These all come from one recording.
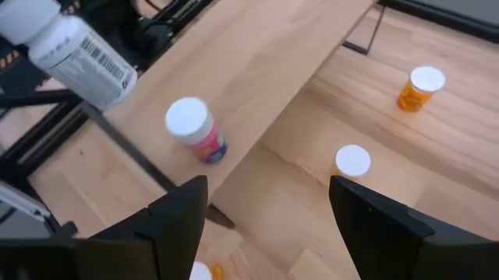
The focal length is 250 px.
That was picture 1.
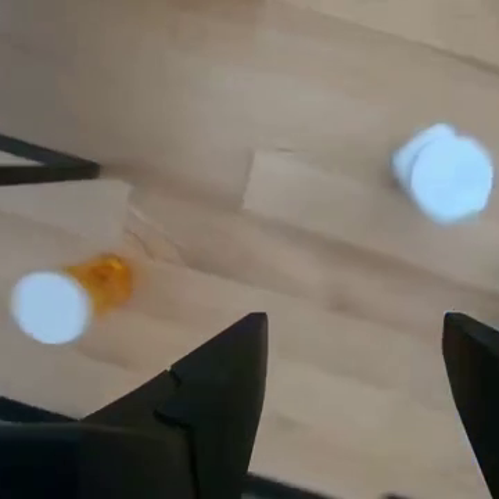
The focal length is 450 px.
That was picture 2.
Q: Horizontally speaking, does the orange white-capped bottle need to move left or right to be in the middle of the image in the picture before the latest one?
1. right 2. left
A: 2.
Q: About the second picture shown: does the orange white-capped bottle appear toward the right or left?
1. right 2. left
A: 2.
